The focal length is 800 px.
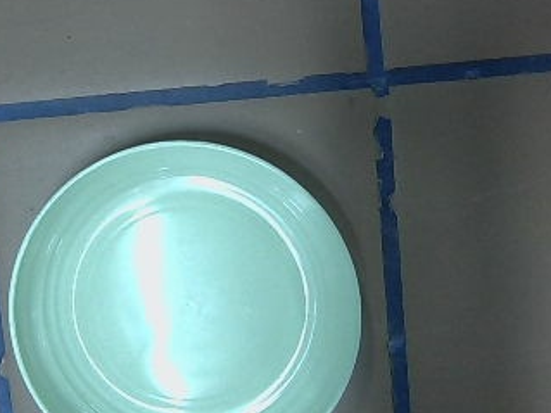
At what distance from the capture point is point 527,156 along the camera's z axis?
0.47 meters

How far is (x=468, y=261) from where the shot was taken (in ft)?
1.58

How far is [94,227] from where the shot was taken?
0.47m

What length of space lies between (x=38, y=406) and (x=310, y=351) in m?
0.17

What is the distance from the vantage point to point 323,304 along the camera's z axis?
48.0 cm

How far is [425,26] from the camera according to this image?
0.46m

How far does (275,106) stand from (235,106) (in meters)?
0.02

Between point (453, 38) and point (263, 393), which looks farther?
point (263, 393)

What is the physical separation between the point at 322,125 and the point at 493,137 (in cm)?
9.9

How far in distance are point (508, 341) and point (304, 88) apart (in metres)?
0.19

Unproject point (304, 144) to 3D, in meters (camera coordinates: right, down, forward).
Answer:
(0.017, -0.037, 0.469)

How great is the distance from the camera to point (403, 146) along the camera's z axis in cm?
47.0

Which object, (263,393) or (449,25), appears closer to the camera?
(449,25)

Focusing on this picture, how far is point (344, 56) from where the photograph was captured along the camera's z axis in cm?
46.0

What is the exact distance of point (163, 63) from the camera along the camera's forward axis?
0.46 m

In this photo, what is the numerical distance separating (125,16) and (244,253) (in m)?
0.16

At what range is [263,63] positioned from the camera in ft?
1.51

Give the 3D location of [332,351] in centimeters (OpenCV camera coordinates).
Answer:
(3.4, 8.6, 48.2)

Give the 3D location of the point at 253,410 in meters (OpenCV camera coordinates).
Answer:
(-0.014, 0.123, 0.491)

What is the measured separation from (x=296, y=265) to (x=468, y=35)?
0.17 m
